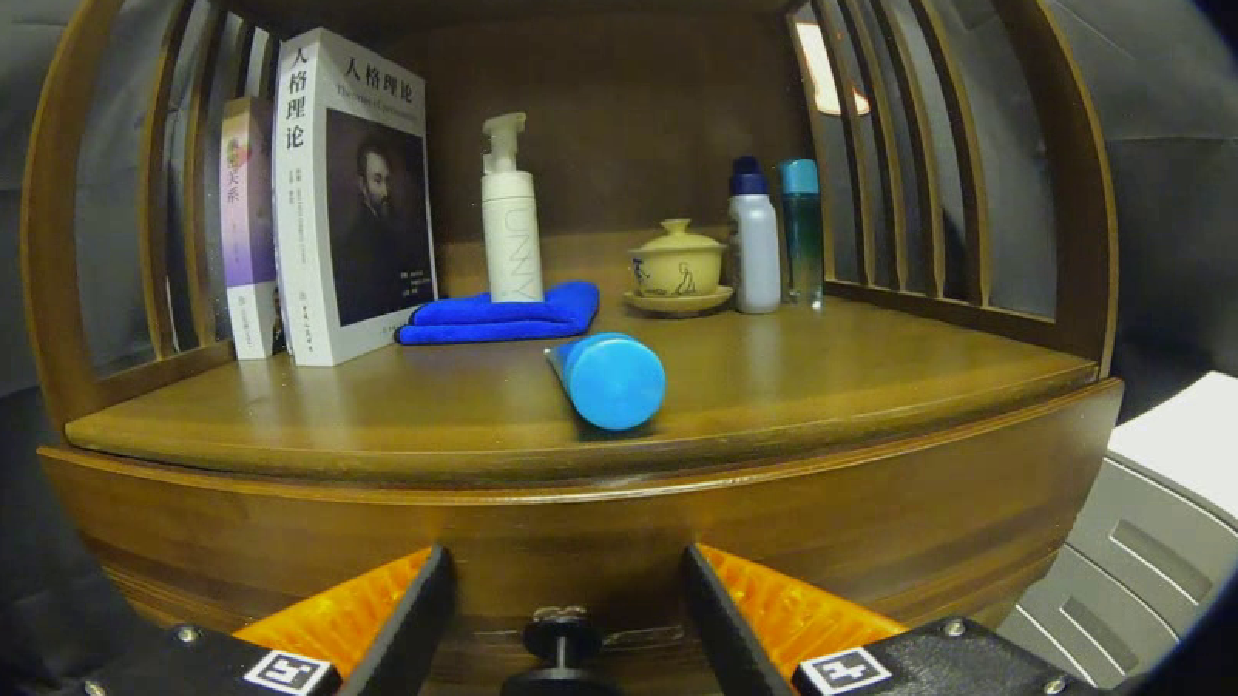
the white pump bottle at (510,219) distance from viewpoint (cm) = 38.2
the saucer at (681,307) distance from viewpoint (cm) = 37.1
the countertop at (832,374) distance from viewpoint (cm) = 20.0
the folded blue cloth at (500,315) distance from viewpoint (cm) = 34.6
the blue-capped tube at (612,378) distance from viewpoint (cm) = 15.6
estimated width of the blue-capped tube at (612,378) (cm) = 3.1
